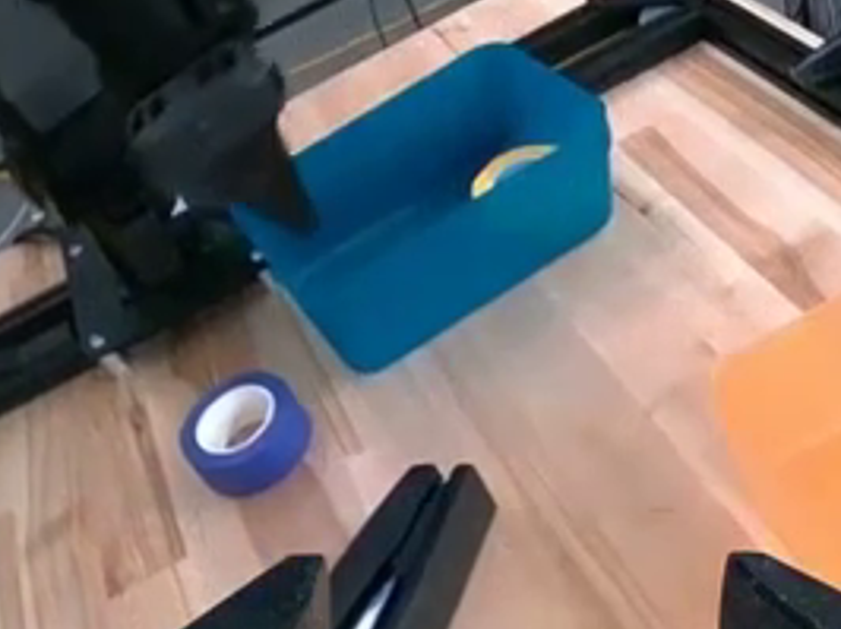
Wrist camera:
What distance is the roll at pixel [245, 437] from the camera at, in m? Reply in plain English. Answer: In camera coordinates, the roll at pixel [245, 437] has a depth of 0.522 meters.
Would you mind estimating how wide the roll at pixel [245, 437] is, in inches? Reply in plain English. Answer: From the image, the width of the roll at pixel [245, 437] is estimated at 2.4 inches.
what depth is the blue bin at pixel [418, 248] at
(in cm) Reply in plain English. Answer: The blue bin at pixel [418, 248] has a depth from the camera of 50.2 centimeters.
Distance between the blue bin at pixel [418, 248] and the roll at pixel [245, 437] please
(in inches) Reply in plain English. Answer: Between the blue bin at pixel [418, 248] and the roll at pixel [245, 437], the distance is 5.1 inches.
